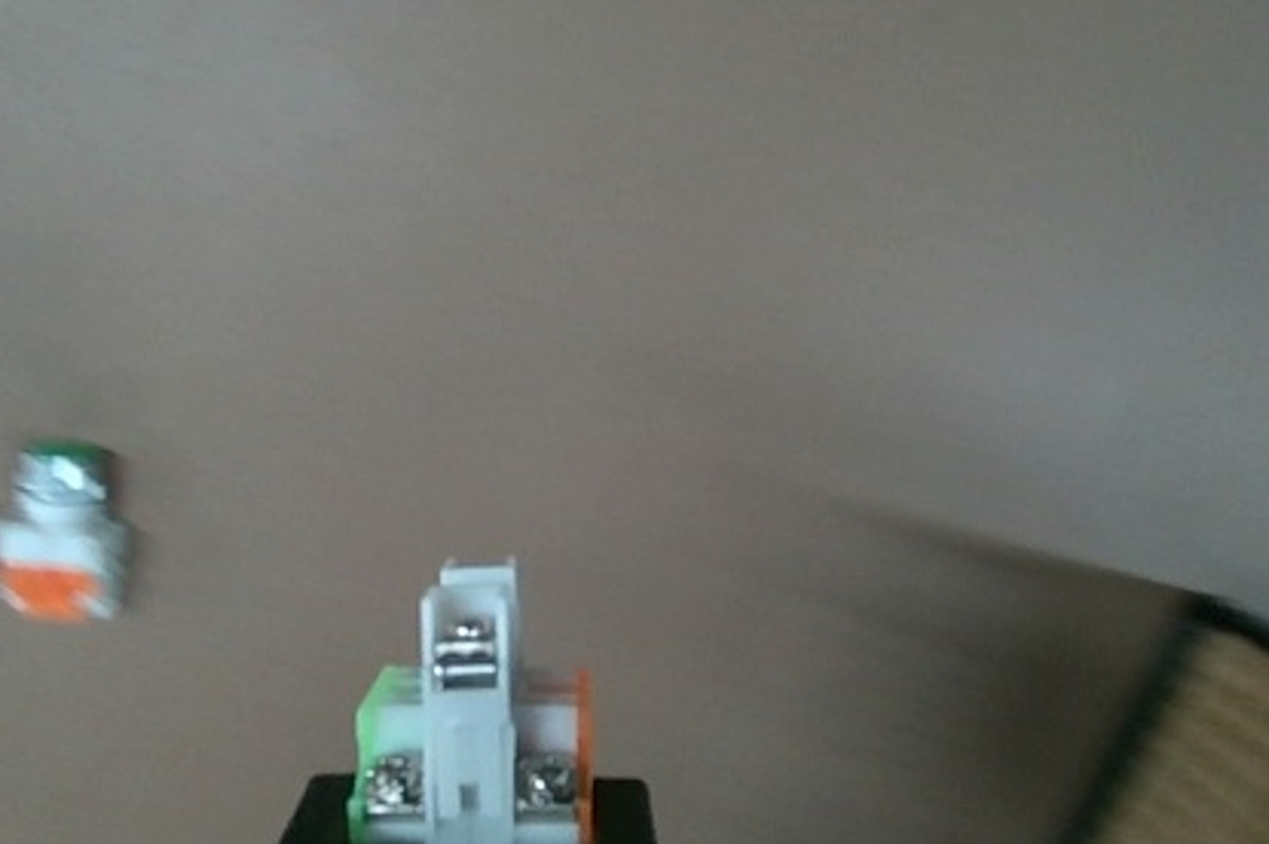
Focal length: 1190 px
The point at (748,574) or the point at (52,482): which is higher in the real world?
the point at (52,482)
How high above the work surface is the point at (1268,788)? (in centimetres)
3.5 centimetres
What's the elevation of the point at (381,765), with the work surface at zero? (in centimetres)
31.6 centimetres
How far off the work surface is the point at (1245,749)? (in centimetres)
2.6 centimetres
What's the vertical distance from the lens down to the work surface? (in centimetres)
45.4 centimetres
